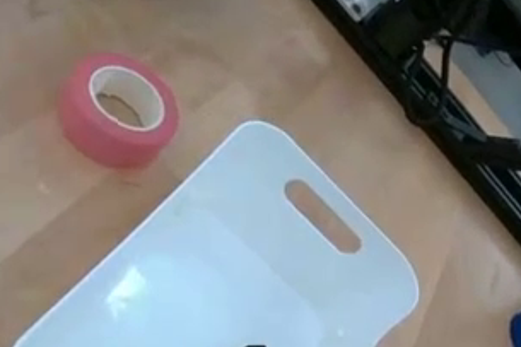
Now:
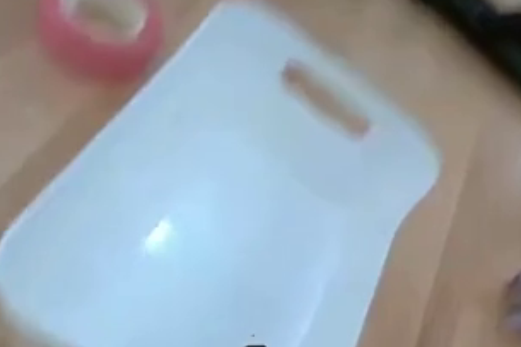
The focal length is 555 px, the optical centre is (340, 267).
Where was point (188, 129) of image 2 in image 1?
[187, 221]
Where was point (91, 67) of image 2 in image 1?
[105, 153]
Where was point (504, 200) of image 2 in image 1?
[468, 315]
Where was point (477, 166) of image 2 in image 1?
[447, 280]
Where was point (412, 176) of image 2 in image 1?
[394, 298]
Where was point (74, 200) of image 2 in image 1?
[85, 305]
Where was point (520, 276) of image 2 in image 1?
out of view
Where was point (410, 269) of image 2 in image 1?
out of view
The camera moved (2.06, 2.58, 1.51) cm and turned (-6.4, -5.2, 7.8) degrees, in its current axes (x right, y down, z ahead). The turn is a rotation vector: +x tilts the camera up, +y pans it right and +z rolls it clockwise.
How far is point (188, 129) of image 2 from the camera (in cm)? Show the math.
In image 1: (187, 221)
Lens distortion: small
With the camera's turn undone = (187, 221) rotated by (6.4, 5.2, -7.8) degrees = (229, 177)
Shift in y = 177 − 129 = 48 px
Pixels from centre = 177 − 267 = -90 px
Depth = (focal length × move down − pixels from centre × move ahead) ÷ shift = (555 × 2.58 − (-90) × 1.51) ÷ 48 = (1431.9 − (-135.9)) ÷ 48 = 1567.8 ÷ 48 = 32.7 cm
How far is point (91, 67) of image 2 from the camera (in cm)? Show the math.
In image 1: (105, 153)
Lens distortion: small
With the camera's turn undone = (105, 153) rotated by (6.4, 5.2, -7.8) degrees = (140, 122)
Shift in y = 122 − 67 = 55 px
Pixels from centre = 122 − 267 = -145 px
Depth = (focal length × move down − pixels from centre × move ahead) ÷ shift = (555 × 2.58 − (-145) × 1.51) ÷ 55 = (1431.9 − (-218.95)) ÷ 55 = 1650.85 ÷ 55 = 30.0 cm
